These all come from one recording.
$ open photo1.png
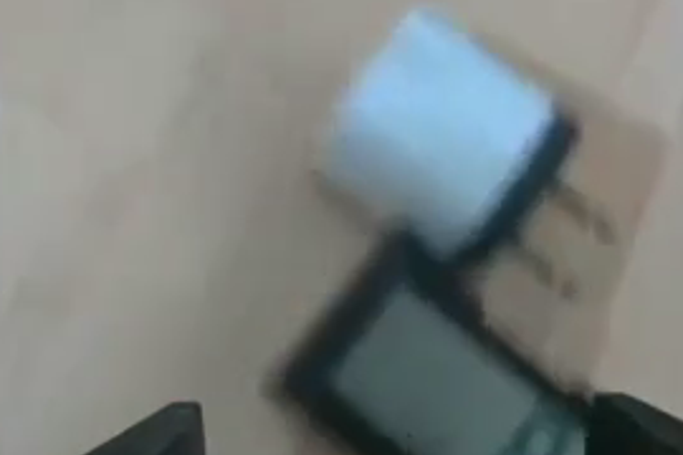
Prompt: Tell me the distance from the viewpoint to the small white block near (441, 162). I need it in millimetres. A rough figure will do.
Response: 128

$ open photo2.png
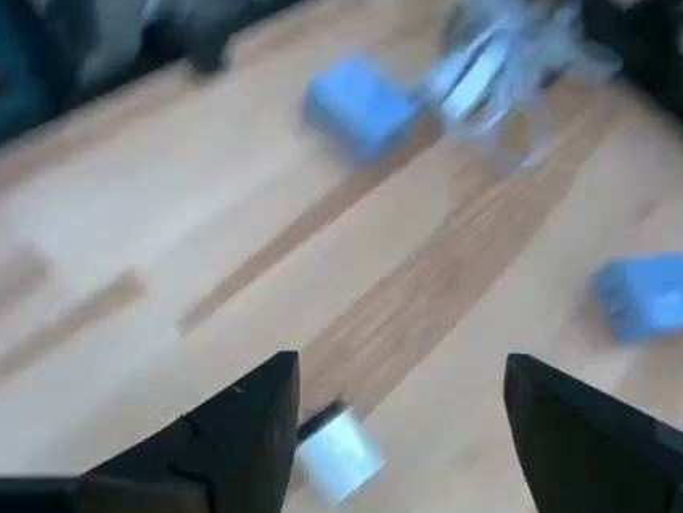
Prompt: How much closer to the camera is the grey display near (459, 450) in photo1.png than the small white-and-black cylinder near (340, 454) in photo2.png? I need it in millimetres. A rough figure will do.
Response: 80

